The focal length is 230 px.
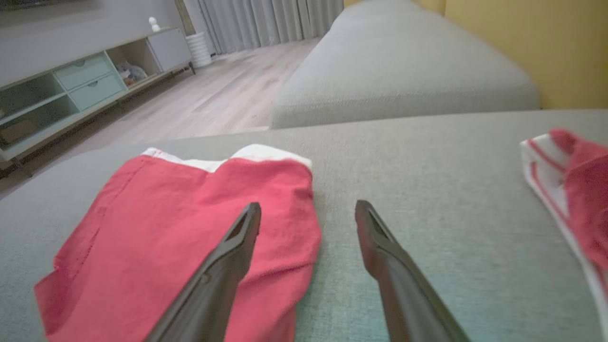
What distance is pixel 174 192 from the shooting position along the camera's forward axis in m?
0.181

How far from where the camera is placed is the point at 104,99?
5.737 feet

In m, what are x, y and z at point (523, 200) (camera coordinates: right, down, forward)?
(0.157, 0.007, 0.163)

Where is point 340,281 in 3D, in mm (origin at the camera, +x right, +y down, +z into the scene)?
(22, 56, 141)

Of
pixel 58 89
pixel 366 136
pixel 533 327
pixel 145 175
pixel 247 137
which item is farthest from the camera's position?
pixel 58 89

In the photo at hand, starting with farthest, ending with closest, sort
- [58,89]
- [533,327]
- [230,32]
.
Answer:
[230,32]
[58,89]
[533,327]

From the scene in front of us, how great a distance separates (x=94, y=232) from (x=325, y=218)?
0.548 feet

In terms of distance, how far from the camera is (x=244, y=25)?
314.0 cm

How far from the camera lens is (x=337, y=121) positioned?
0.504m

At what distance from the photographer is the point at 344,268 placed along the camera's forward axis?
0.147 m

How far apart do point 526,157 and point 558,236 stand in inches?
2.41

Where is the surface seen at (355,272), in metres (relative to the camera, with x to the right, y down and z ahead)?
(0.031, 0.051, 0.144)

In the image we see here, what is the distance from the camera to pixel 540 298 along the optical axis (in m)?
0.116

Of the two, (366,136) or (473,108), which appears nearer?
(366,136)

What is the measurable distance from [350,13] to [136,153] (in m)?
1.830

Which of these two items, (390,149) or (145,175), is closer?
(145,175)

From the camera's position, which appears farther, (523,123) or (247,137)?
(247,137)

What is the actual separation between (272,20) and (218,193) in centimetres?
365.3

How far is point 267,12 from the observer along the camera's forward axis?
2.999 meters

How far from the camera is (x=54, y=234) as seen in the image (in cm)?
23.6

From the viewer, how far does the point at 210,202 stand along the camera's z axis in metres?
0.178

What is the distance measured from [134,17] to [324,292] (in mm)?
3241

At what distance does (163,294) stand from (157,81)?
339.1 centimetres
